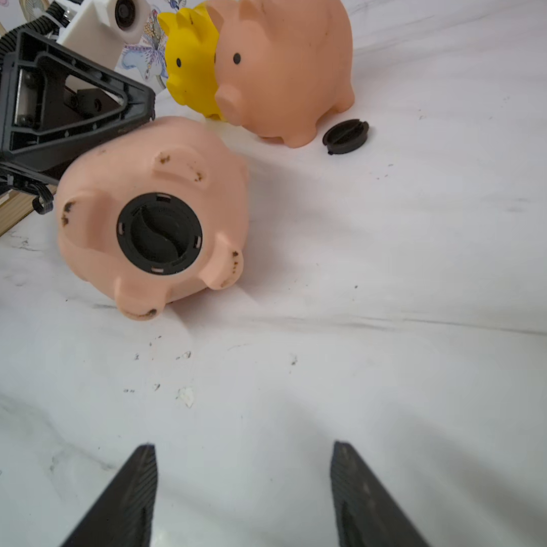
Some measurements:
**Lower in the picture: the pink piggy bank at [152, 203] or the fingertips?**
The fingertips

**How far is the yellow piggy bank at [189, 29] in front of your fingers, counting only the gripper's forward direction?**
About 33.2 cm

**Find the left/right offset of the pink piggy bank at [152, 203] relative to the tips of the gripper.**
Left by 4.5 cm

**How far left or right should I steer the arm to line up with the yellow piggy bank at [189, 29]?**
Left by 5.3 cm

